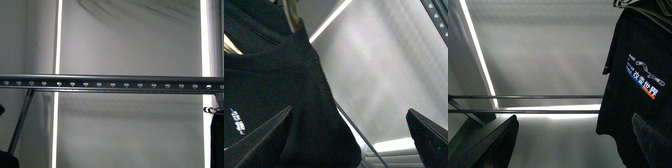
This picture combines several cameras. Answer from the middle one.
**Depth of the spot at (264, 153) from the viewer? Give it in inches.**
Maybe 2.6 in.

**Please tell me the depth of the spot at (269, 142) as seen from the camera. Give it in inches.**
The spot at (269, 142) sits about 2.8 in away.

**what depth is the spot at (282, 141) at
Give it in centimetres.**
Looks like 8.4 cm.

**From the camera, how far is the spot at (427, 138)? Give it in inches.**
It's 3.1 in away.

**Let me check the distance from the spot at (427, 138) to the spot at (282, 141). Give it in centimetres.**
About 8.5 cm.

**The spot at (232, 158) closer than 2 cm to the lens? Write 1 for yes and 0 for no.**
0

